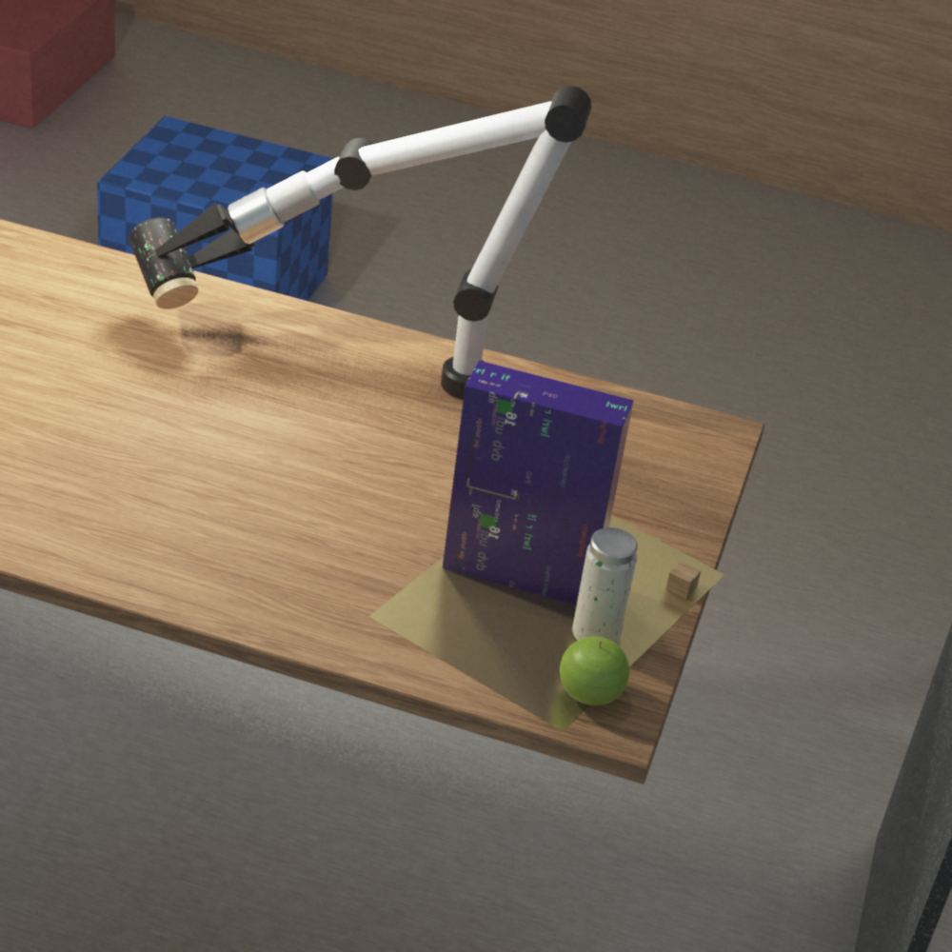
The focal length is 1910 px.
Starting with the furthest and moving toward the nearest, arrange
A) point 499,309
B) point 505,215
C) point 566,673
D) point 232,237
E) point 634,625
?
point 499,309
point 232,237
point 505,215
point 634,625
point 566,673

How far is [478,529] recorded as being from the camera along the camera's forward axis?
235.6 cm

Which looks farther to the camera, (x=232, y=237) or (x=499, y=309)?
(x=499, y=309)

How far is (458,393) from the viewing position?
106.03 inches

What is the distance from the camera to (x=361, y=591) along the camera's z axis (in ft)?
7.75

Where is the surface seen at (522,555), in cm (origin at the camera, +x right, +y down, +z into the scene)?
(5.7, 9.8, 236.0)

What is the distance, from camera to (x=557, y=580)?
7.764ft

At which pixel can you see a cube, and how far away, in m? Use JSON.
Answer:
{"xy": [683, 580], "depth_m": 2.399}

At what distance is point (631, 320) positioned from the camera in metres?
4.29

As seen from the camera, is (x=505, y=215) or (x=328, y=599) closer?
(x=328, y=599)

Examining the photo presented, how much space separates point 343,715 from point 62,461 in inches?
35.50

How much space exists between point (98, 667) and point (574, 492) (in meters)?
1.27

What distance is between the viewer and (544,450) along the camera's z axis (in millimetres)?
2257

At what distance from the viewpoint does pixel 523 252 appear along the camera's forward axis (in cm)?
446.7

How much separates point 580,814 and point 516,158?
2.18 metres

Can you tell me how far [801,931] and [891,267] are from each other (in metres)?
2.08

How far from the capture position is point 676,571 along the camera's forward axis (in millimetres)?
2408

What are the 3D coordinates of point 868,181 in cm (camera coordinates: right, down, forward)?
(97.8, -73.3, 475.8)
